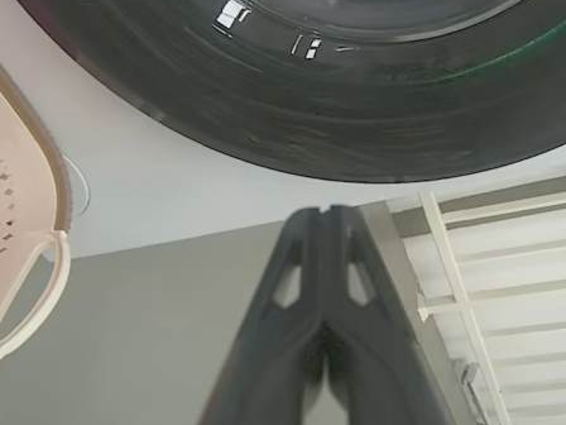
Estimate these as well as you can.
Question: Give the depth of the spot at column 562, row 100 relative to the camera. (Unit: centimetres) A rough figure will do. Say it as you would aloud.
Answer: forty centimetres

Question: Measured from the camera, is the spot at column 412, row 27 farther than the spot at column 196, row 296?
Answer: nope

Question: Quick one: depth of the spot at column 178, row 147, in centimetres? A rough figure will do. Say it as you would aloud.
Answer: fifty-four centimetres

Question: how far away is the spot at column 343, row 143 from the camera in this shot
(Unit: centimetres) A rough figure will do. Say it as you would aloud.
Answer: forty-five centimetres

Question: Distance of the spot at column 140, row 99 from the lens, in centimetres? A rough figure will do. Say it as you would aloud.
Answer: forty-four centimetres

Question: Using depth, how far is the spot at column 196, row 296 from the spot at column 377, row 57, in centimetres? A rough figure will do. Say it as you would aloud.
Answer: sixty-nine centimetres

Question: How much distance separates the camera from the spot at column 377, row 57, in centimetres? A rough figure will do. Say it as you would aloud.
Answer: forty-two centimetres

